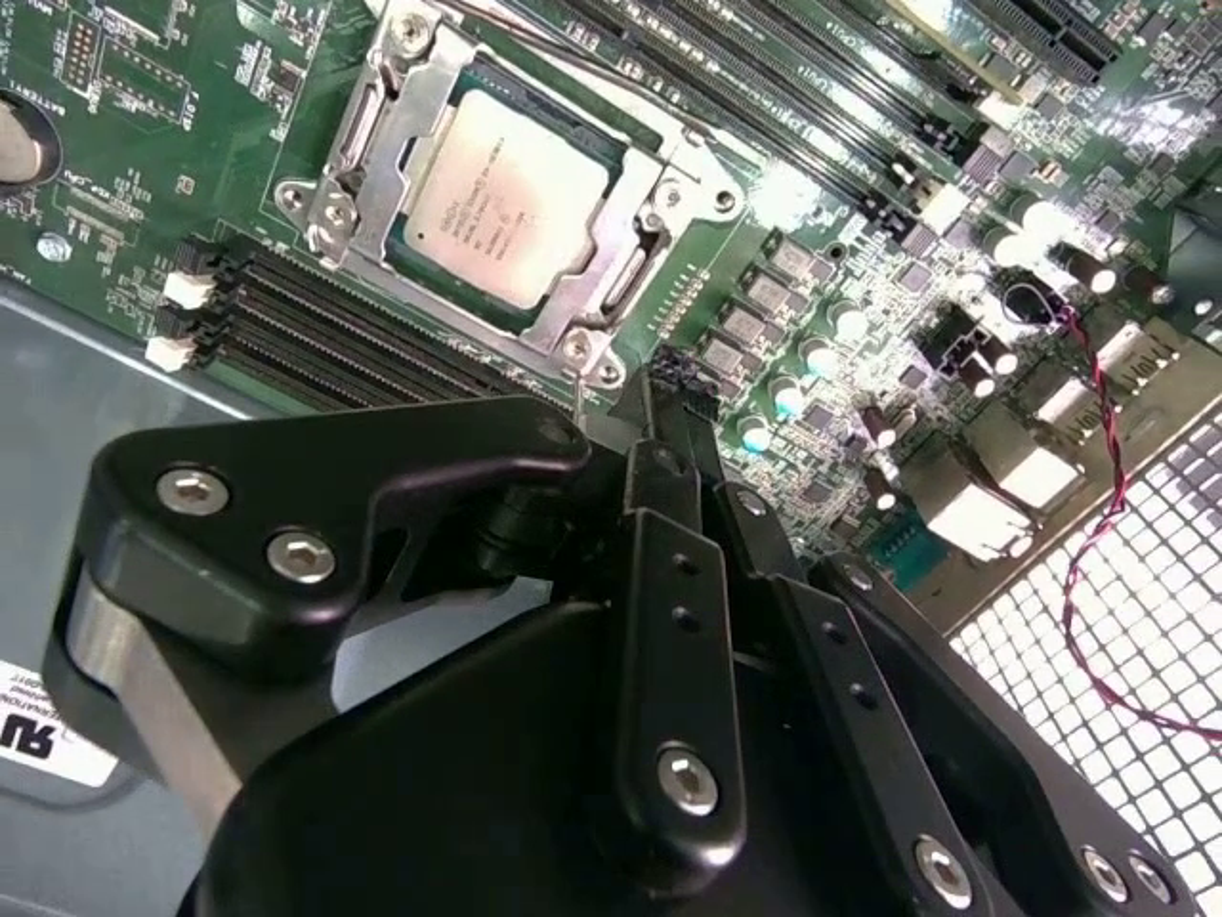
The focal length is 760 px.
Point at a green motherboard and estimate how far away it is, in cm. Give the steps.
Location: (249, 182)
Edge pixels: (39, 292), (1198, 292)
Size in pixels = 1198 - 39 = 1159 px
Real size ≈ 30.9 cm
Distance from the camera = focal length · real size / size in pixels = 760 · 30.9 / 1159 = 20.3 cm
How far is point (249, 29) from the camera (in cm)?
17.2
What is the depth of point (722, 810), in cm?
6.2
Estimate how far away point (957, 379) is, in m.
0.210
